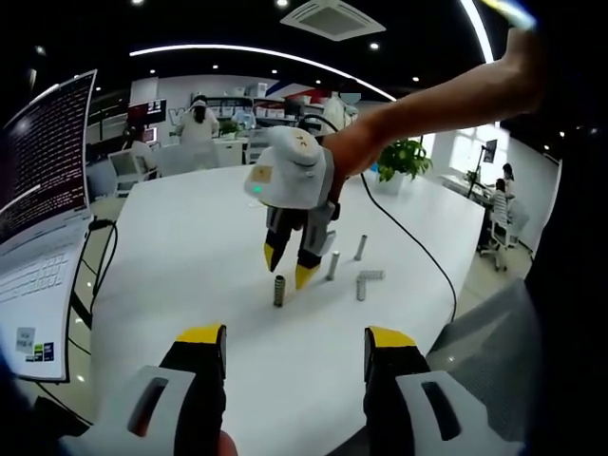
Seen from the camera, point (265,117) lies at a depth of 4865 millimetres.
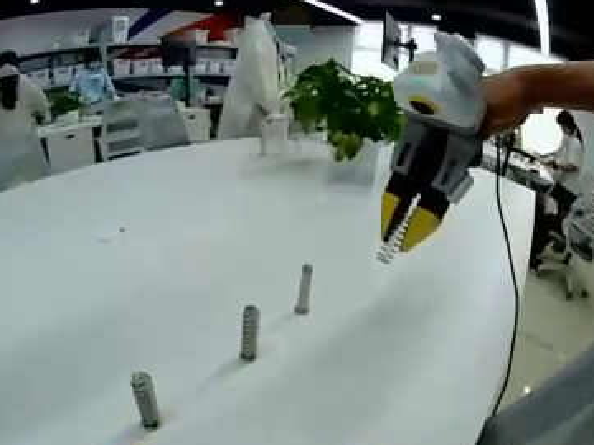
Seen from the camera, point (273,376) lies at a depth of 294 millimetres.
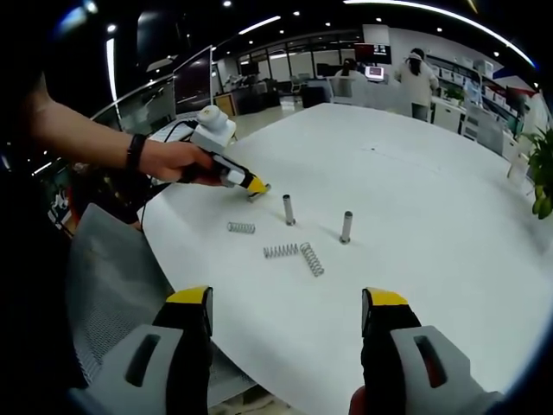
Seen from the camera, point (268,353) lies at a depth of 170 millimetres.
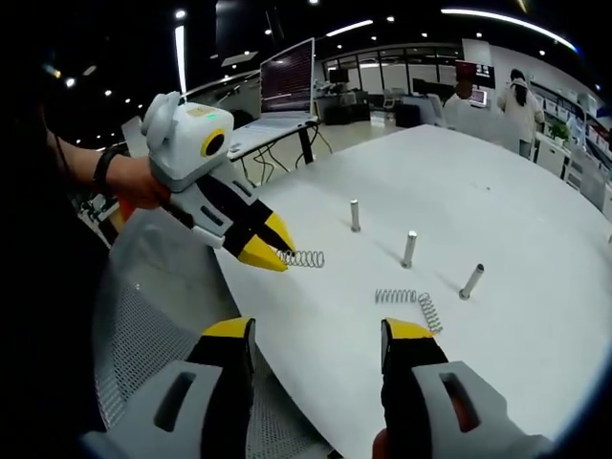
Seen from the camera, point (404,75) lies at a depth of 3858 millimetres.
